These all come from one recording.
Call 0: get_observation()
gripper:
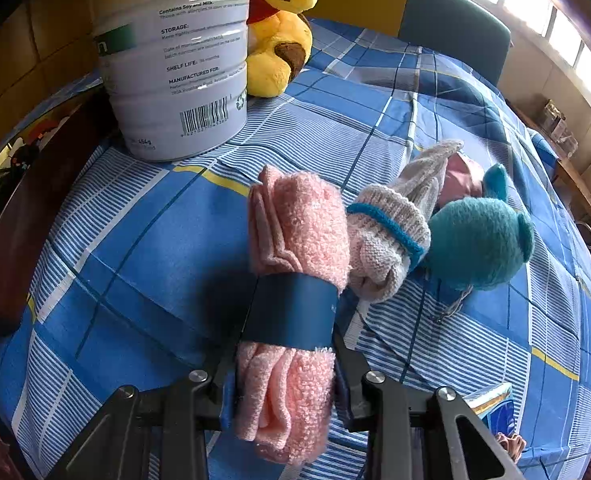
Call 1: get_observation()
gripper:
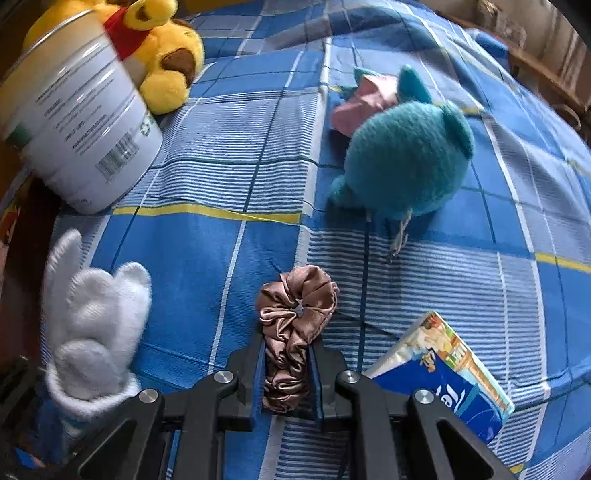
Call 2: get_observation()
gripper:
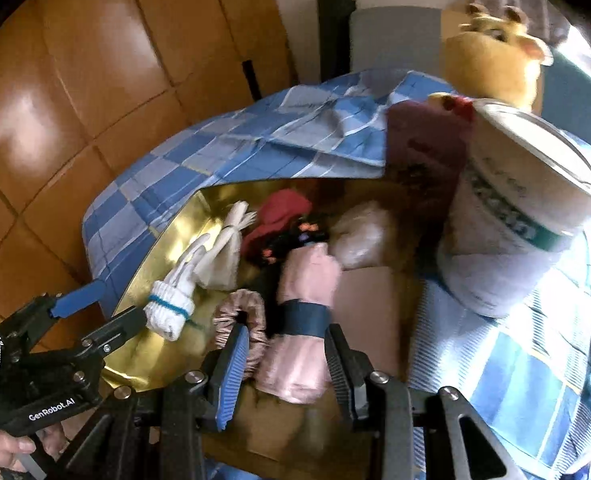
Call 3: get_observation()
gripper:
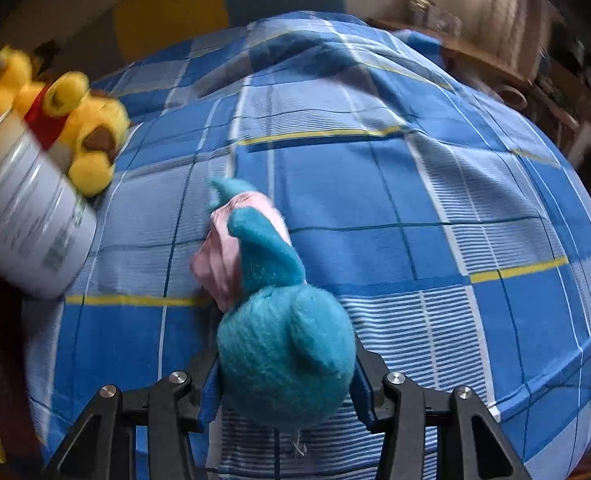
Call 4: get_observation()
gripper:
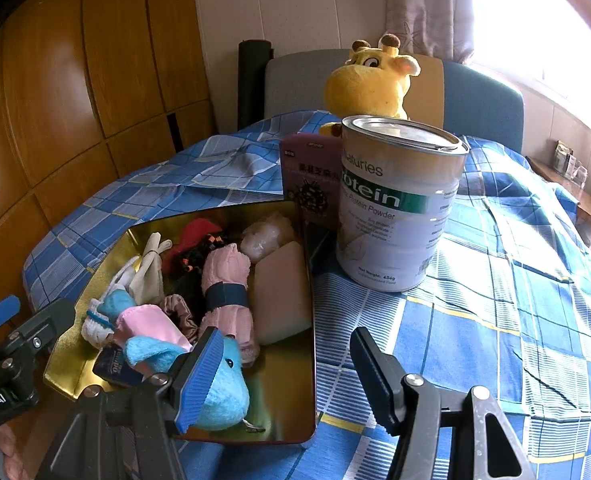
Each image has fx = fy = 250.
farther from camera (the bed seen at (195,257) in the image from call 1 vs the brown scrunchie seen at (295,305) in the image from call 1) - the bed
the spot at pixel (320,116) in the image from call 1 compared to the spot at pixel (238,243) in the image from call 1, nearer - the spot at pixel (238,243) in the image from call 1
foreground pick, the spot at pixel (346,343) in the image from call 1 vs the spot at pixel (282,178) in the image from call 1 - the spot at pixel (346,343) in the image from call 1
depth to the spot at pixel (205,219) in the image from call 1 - 0.15 m
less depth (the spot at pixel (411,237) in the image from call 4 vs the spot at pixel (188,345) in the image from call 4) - the spot at pixel (188,345) in the image from call 4
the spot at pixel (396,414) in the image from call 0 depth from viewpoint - 0.05 m
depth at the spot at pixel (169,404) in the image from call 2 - 0.05 m
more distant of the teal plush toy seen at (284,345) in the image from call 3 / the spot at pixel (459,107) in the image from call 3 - the spot at pixel (459,107) in the image from call 3
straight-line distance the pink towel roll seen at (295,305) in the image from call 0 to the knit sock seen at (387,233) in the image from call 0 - 0.06 m
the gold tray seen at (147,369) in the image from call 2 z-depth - 0.21 m
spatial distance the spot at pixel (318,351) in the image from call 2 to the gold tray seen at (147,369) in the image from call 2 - 0.19 m
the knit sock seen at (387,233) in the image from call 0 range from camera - 0.12 m
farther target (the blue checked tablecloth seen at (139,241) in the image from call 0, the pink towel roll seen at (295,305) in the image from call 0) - the blue checked tablecloth
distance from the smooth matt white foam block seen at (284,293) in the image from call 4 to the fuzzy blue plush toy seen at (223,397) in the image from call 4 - 0.11 m
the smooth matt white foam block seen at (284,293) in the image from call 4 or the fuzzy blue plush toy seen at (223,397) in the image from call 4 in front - the fuzzy blue plush toy
